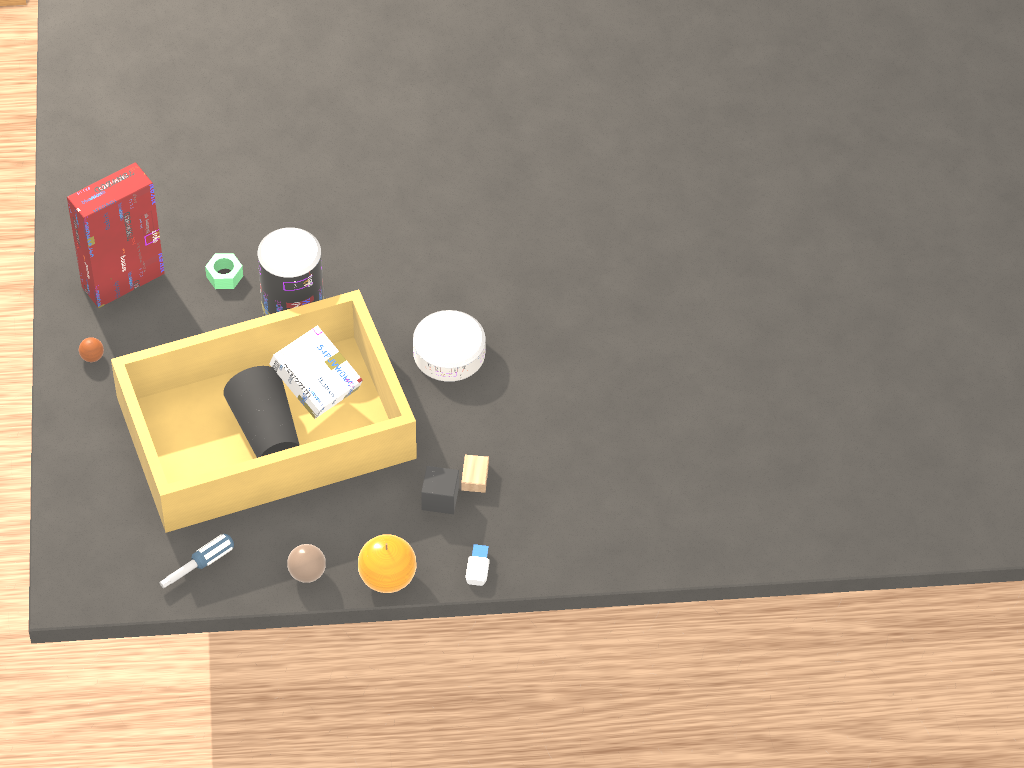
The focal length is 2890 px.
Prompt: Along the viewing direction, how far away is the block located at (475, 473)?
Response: 3.30 meters

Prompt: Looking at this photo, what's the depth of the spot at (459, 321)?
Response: 3.40 meters

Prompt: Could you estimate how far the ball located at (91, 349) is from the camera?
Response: 3.38 meters

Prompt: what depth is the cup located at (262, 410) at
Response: 3.28 meters

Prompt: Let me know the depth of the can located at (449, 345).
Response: 3.38 meters

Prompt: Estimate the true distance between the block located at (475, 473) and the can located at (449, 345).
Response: 0.17 meters

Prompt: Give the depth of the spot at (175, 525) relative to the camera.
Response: 3.26 meters

